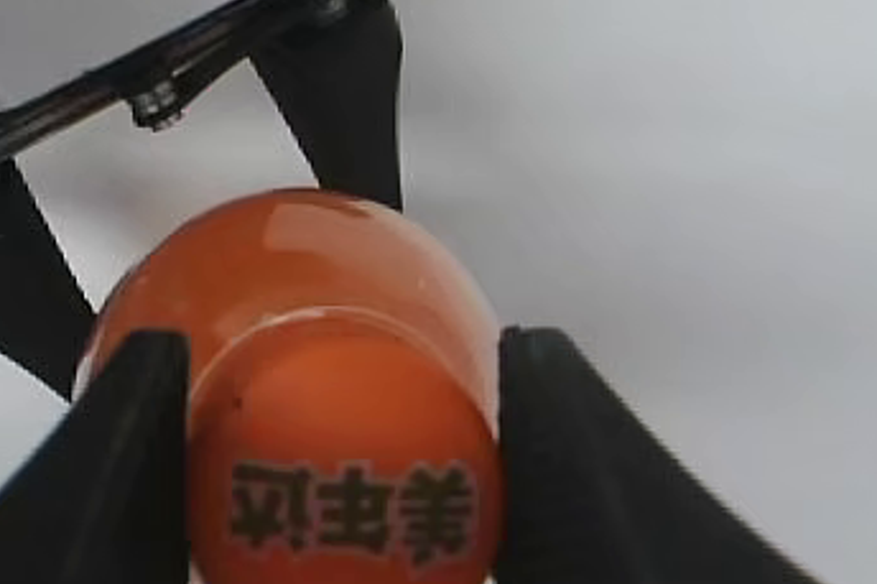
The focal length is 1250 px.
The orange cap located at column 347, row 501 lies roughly 1 centimeter from the fingertips.
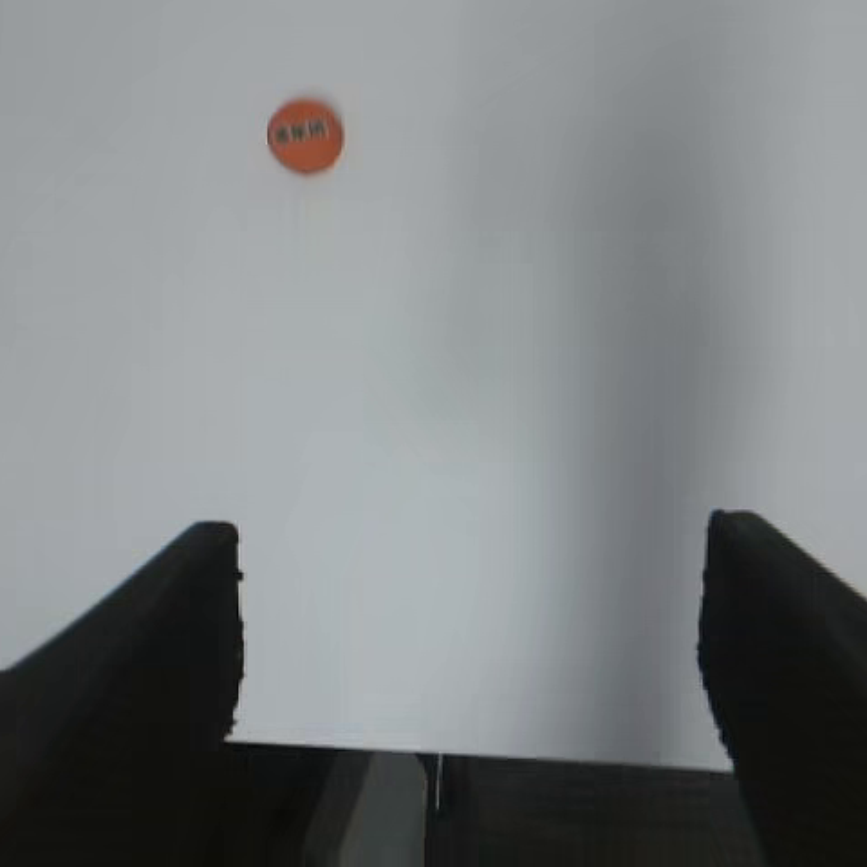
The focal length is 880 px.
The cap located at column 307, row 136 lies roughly 31 centimeters from the fingertips.
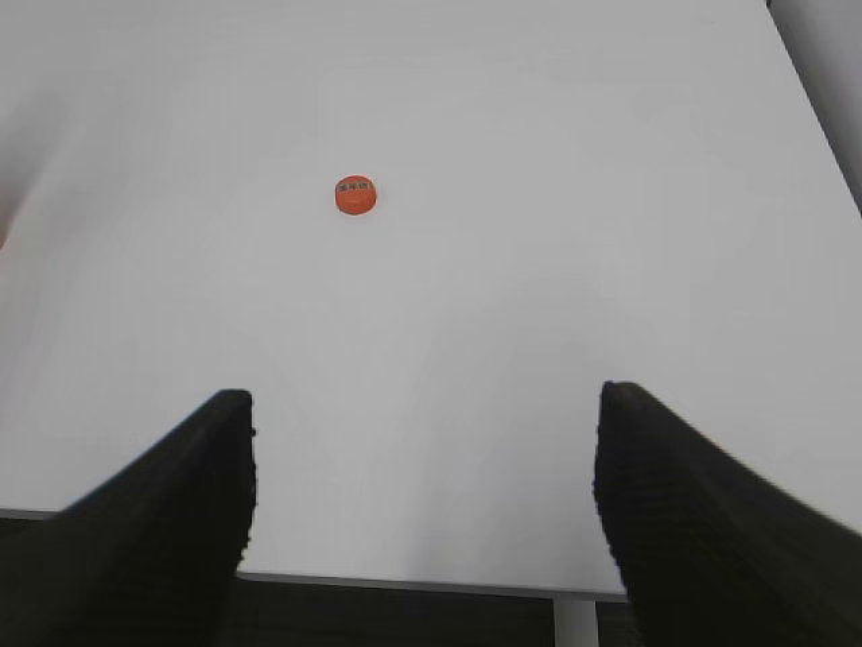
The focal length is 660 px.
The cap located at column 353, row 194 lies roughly 38 centimeters from the fingertips.
